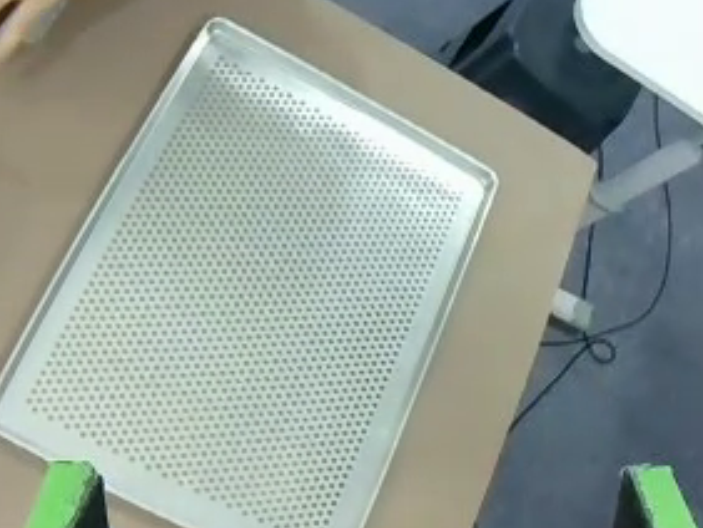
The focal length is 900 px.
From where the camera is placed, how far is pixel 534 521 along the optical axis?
1743 millimetres

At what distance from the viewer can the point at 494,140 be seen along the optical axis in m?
0.854

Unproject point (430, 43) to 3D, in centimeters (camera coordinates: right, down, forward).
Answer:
(17.2, -48.2, 193.6)

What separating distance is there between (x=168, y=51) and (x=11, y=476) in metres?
0.384

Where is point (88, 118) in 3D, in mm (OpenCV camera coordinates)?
(-221, -121, 731)

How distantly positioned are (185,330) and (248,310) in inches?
2.15

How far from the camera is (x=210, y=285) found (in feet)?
2.392

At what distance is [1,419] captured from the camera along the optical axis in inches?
25.57

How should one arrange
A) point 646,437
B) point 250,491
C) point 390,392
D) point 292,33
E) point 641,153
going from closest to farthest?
point 250,491 < point 390,392 < point 292,33 < point 646,437 < point 641,153

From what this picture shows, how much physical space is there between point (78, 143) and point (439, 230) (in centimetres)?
32.5

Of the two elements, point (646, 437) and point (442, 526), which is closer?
point (442, 526)

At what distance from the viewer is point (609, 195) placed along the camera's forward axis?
135.3cm

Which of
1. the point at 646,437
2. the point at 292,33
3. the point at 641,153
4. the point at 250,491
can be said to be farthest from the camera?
the point at 641,153

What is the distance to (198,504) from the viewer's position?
68.2 cm

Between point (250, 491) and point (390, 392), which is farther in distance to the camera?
point (390, 392)

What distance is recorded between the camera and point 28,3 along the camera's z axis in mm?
632

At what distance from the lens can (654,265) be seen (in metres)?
1.979

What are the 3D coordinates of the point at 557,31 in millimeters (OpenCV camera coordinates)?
(355, -400, 1497)

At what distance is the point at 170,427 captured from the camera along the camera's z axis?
0.690 meters

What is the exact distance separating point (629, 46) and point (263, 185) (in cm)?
45.9

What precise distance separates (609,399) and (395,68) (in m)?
1.234

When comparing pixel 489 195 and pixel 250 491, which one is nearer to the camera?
pixel 250 491

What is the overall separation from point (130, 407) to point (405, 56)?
1.363 feet
